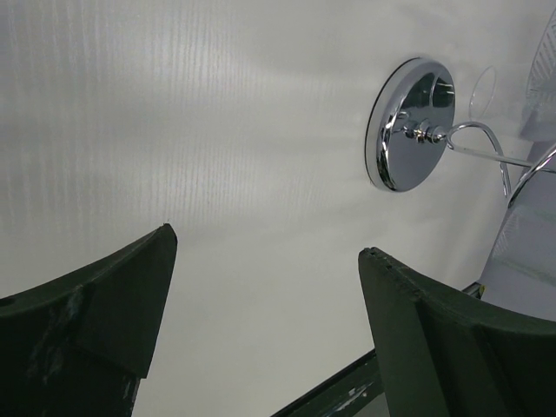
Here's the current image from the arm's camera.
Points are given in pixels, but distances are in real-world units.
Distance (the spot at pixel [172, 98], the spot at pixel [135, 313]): 14.3 cm
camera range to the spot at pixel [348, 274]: 42.3 cm
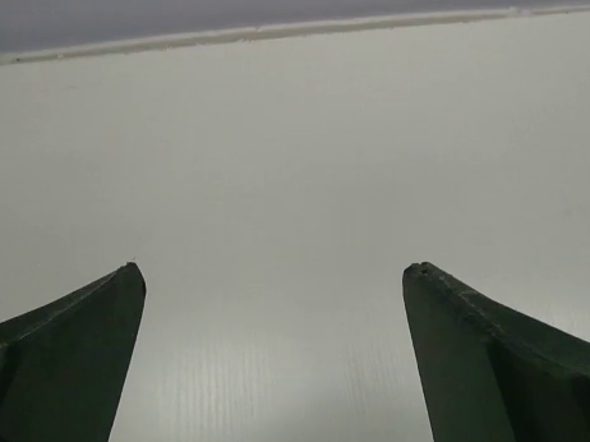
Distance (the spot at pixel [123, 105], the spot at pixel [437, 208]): 31.6 cm
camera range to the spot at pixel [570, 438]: 7.1 cm
